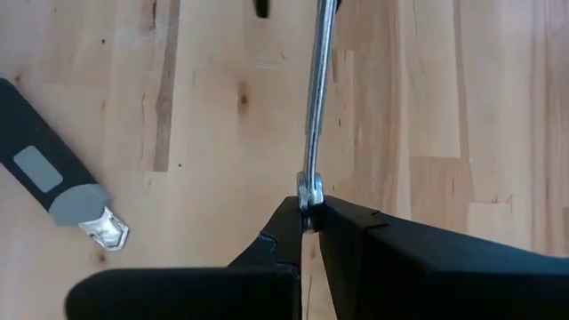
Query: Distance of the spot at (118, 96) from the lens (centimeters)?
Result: 20.8 centimeters.
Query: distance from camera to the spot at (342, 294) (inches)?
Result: Its depth is about 3.1 inches.
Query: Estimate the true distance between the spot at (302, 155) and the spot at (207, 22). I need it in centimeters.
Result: Around 12.6 centimeters, point to point.
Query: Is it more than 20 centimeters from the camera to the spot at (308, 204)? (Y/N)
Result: N
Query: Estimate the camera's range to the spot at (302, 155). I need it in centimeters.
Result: That's 22.1 centimeters.
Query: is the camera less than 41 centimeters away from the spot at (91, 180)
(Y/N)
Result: Y
